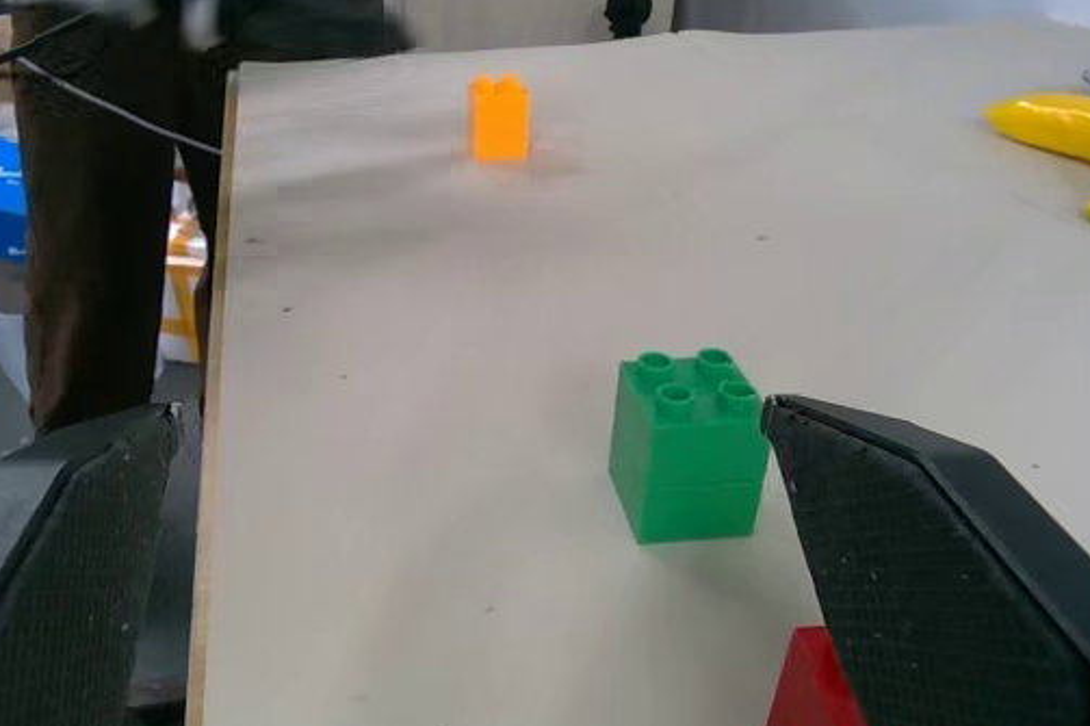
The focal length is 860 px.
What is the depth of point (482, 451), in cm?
26.2
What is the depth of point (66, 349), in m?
1.051
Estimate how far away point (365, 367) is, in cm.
30.7
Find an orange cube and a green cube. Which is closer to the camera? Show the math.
Orange cube: pixel (501, 105), depth: about 48.2 cm
Green cube: pixel (690, 447), depth: about 21.1 cm
Comparison: 21.1 < 48.2
Answer: green cube
